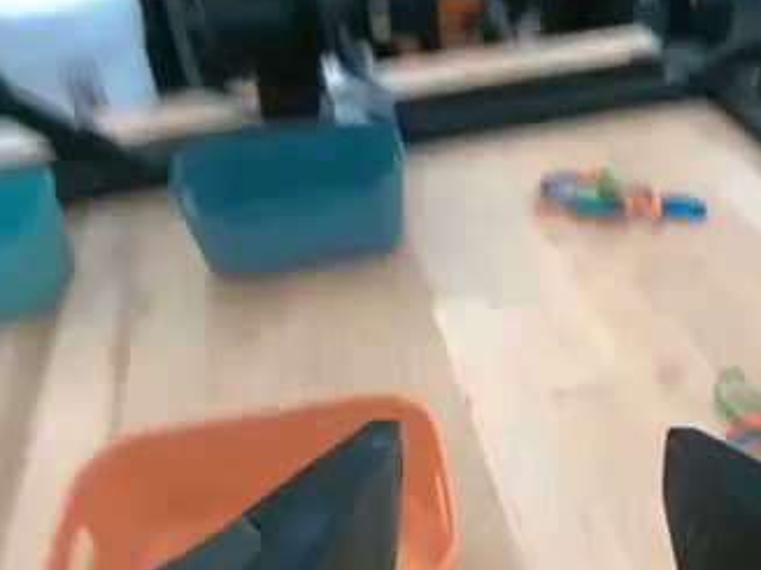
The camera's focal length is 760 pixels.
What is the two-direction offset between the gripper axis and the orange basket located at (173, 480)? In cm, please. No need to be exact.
The gripper should go 14 cm left and 13 cm down.
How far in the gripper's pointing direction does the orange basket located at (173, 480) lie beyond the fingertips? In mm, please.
Around 197 mm forward.
